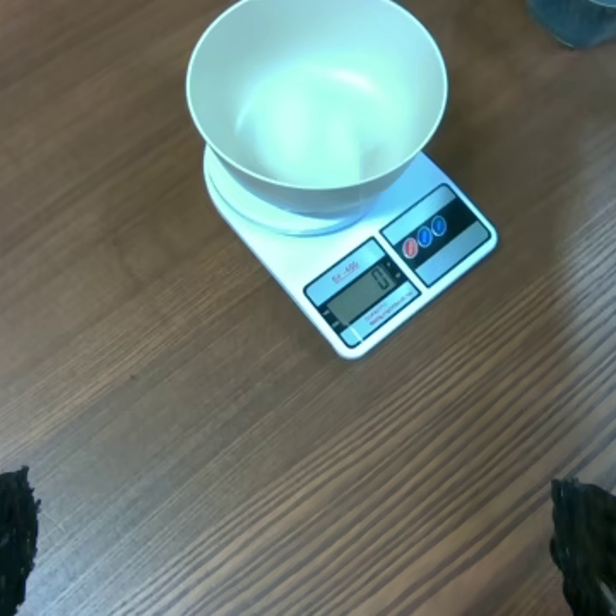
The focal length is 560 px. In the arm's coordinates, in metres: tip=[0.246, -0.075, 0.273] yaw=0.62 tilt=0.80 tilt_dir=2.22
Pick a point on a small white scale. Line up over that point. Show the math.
Small white scale: at (367, 266)
Going straight down, the gripper lands at: (317, 505)
Error right in the picture ≈ 0.036 m
Error up in the picture ≈ 0.162 m
Picture right, in the arm's axes = (cos(yaw), sin(yaw)) = (cos(0.62), sin(0.62)) = (0.814, 0.581)
Picture up, in the arm's axes = (-sin(yaw), cos(yaw)) = (-0.581, 0.814)
Move = error right × picture right + error up × picture up = 0.036 × (0.814, 0.581) + 0.162 × (-0.581, 0.814) = (-0.065, 0.153) m
New position = tip + move = (0.246, -0.075) + (-0.065, 0.153) = (0.181, 0.078) m
Length of the move = √((-0.065)² + 0.153²) = 0.166 m
Lined up before moving (within 0.02 m)? 0.166 ≥ 0.02, so no
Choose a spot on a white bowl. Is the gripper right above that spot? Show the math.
White bowl: at (317, 86)
Going straight down, the gripper lands at: (317, 505)
Error right in the picture ≈ 0.001 m
Error up in the picture ≈ 0.302 m
Picture right, in the arm's axes = (cos(yaw), sin(yaw)) = (cos(0.62), sin(0.62)) = (0.814, 0.581)
Picture up, in the arm's axes = (-sin(yaw), cos(yaw)) = (-0.581, 0.814)
Move = error right × picture right + error up × picture up = 0.001 × (0.814, 0.581) + 0.302 × (-0.581, 0.814) = (-0.175, 0.246) m
New position = tip + move = (0.246, -0.075) + (-0.175, 0.246) = (0.071, 0.171) m
Length of the move = √((-0.175)² + 0.246²) = 0.302 m
Lined up (within 0.02 m)? 0.302 ≥ 0.02, so no
